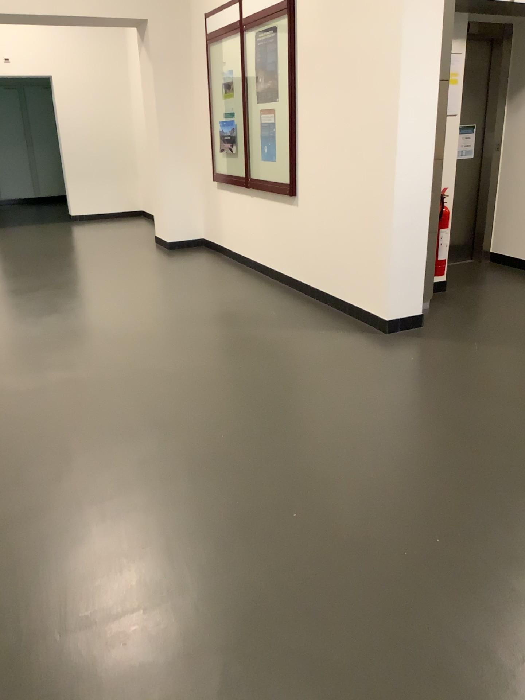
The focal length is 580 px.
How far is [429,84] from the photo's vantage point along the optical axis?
3.48 metres

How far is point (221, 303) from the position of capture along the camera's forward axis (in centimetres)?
470

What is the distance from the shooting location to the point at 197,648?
161cm

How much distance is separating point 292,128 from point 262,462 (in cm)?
311

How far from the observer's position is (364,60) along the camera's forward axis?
3705 millimetres

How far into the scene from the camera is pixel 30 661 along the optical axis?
5.18 feet

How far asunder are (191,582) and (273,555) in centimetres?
29

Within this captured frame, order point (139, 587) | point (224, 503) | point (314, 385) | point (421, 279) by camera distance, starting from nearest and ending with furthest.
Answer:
point (139, 587)
point (224, 503)
point (314, 385)
point (421, 279)

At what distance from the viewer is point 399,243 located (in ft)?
12.3

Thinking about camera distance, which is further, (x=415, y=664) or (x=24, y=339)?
(x=24, y=339)

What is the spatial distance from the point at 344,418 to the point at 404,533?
2.86ft

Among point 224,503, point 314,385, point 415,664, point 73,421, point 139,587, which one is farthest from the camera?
point 314,385

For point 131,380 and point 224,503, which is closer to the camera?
point 224,503

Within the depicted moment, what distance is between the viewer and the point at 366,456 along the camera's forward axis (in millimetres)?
2518

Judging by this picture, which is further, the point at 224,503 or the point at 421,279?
the point at 421,279

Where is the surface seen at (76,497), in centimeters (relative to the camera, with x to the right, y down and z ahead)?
(-72, 61, 229)

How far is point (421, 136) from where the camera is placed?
359cm

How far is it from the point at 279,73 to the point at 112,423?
10.8 ft

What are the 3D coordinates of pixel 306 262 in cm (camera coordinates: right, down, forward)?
(37, -66, 482)

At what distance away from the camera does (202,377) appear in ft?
11.0

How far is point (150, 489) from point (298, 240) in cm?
304

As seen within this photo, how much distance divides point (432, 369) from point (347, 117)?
1822 millimetres

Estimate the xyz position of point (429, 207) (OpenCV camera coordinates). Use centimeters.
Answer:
(120, -96, 415)
